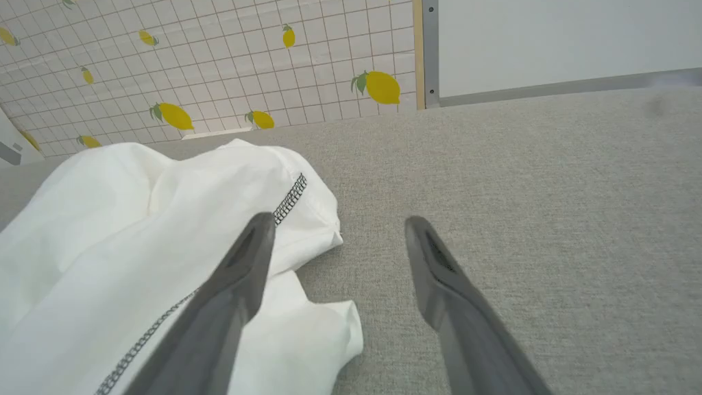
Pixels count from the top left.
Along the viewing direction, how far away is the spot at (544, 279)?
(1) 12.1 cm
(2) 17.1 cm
2
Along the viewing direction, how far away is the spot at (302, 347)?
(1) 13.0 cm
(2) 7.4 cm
1
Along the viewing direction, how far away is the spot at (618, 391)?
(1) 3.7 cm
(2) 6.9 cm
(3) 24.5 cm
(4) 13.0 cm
4
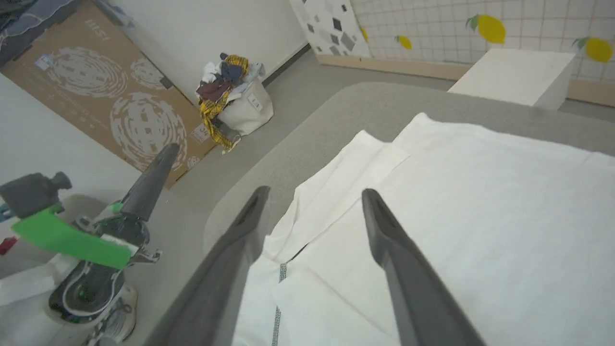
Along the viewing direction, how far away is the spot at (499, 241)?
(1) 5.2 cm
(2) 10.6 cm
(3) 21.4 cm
3
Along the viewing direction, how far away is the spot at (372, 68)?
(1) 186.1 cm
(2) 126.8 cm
2
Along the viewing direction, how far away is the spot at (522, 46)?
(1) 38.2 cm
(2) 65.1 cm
2
